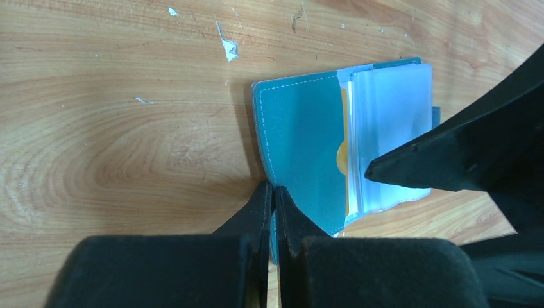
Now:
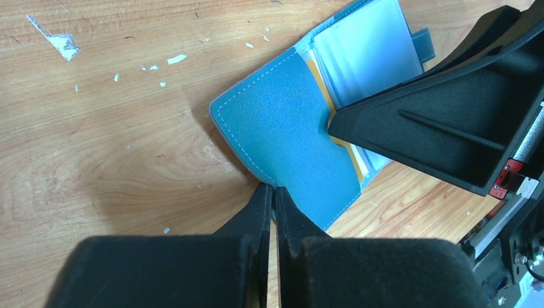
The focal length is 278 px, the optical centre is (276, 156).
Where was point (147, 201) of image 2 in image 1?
[240, 188]
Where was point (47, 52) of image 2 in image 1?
[218, 51]
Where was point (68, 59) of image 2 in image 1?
[229, 60]
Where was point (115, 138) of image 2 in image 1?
[237, 130]
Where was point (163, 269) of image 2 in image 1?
on the gripper
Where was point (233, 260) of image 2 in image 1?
on the gripper
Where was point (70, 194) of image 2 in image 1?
[192, 164]
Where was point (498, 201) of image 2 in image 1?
hidden
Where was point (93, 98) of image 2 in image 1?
[234, 94]
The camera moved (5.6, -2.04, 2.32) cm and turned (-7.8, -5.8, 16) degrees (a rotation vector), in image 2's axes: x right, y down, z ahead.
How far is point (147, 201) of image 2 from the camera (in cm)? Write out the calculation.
Same point in image 1: (240, 188)
Lens distortion: small
With the camera's turn undone = (240, 188) rotated by (7.8, 5.8, -16) degrees = (273, 155)
Shift in x = 273 - 147 = 126 px
Pixels from centre = 273 - 276 = -3 px
Depth = (focal length * move right - pixels from centre * move ahead) / shift = (278 * 5.6 - (-3) * 2.32) / 126 = (1556.8 - (-6.96)) / 126 = 1563.76 / 126 = 12.4 cm
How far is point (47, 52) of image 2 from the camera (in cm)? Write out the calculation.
Same point in image 1: (218, 51)
Lens distortion: small
With the camera's turn undone = (218, 51) rotated by (7.8, 5.8, -16) degrees = (211, 26)
Shift in x = 211 - 47 = 164 px
Pixels from centre = 211 - 276 = -65 px
Depth = (focal length * move right - pixels from centre * move ahead) / shift = (278 * 5.6 - (-65) * 2.32) / 164 = (1556.8 - (-150.8)) / 164 = 1707.6 / 164 = 10.4 cm
